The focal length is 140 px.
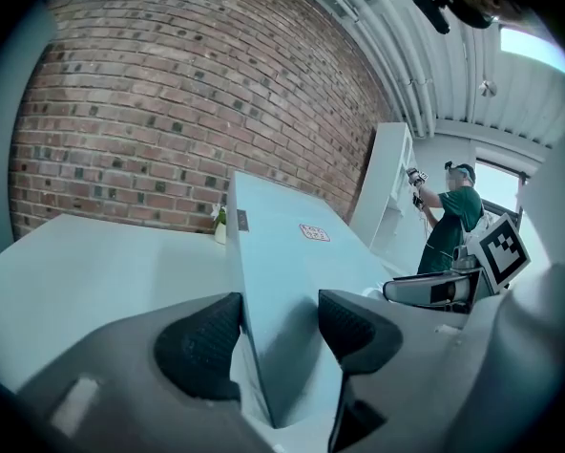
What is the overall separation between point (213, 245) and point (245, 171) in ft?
1.14

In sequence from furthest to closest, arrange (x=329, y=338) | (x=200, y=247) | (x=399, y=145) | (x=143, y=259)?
(x=399, y=145) → (x=200, y=247) → (x=143, y=259) → (x=329, y=338)

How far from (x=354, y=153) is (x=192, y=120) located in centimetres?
109.8

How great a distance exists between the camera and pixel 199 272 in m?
0.35

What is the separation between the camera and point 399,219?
1.38m

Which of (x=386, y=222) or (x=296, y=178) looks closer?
(x=296, y=178)

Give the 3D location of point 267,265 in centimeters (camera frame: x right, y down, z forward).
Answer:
(-1.1, 2.9, 10.6)

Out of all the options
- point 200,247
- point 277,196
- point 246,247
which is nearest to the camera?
point 246,247

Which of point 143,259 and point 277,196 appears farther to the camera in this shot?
point 143,259

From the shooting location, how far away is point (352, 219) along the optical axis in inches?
45.40

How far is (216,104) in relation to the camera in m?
0.43

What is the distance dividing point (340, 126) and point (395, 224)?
1.24 metres

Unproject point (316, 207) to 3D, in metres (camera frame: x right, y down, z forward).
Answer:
(0.051, -0.028, 0.214)

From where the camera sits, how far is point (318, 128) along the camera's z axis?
733 millimetres

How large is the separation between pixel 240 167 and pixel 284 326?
62.3 centimetres

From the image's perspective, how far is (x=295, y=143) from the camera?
69.2cm

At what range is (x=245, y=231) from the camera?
116 millimetres

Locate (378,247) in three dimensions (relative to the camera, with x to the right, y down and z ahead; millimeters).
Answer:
(1138, 246, 1534)

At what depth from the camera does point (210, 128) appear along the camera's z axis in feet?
1.49

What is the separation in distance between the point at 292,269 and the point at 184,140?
59.8cm

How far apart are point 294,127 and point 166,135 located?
58.2 centimetres

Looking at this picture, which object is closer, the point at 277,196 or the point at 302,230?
the point at 302,230

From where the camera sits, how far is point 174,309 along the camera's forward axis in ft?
0.17
